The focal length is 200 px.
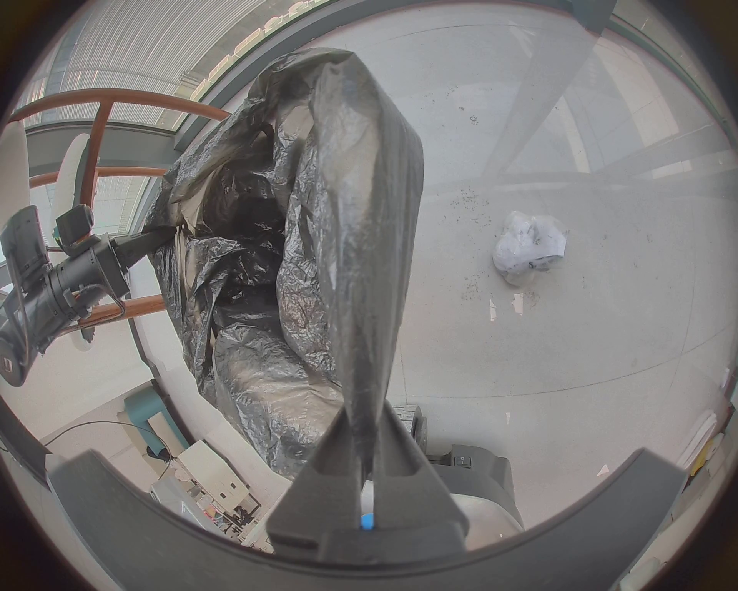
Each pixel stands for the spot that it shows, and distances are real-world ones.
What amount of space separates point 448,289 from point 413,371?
18.3 cm

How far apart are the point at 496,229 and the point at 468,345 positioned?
0.683ft

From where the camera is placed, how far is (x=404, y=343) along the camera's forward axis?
38.3 centimetres

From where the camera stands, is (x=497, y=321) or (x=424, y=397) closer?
(x=497, y=321)

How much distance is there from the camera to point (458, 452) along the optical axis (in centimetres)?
31.2

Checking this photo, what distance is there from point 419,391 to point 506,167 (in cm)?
45.3

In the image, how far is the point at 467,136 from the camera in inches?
10.23

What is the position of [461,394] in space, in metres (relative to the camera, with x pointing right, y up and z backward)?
(0.193, -0.202, -0.363)

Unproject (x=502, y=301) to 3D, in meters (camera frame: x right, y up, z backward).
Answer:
(0.232, -0.009, -0.302)

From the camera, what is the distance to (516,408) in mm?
326

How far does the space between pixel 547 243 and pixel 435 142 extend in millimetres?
242

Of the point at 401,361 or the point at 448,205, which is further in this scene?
the point at 401,361

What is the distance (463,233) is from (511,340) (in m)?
0.210

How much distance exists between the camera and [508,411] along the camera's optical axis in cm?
33.3

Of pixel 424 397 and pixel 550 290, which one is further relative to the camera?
pixel 424 397

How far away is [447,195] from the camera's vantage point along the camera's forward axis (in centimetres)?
29.8

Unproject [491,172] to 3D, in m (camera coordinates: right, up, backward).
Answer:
(0.203, 0.201, -0.263)

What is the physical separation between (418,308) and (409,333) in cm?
5.4

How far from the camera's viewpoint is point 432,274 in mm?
337

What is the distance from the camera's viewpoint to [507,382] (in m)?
0.325

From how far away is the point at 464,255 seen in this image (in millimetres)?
311
